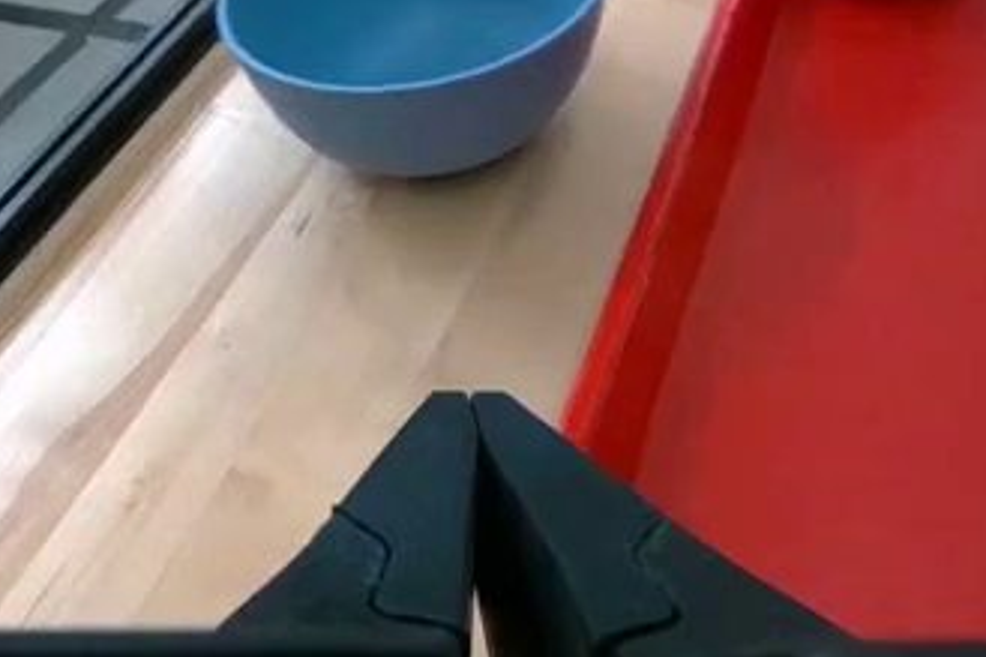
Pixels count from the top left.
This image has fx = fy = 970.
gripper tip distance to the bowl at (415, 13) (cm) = 35.9
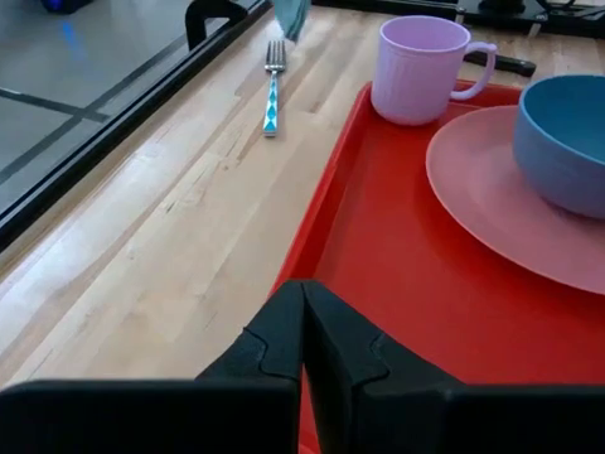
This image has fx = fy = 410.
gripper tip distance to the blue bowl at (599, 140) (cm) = 44.7
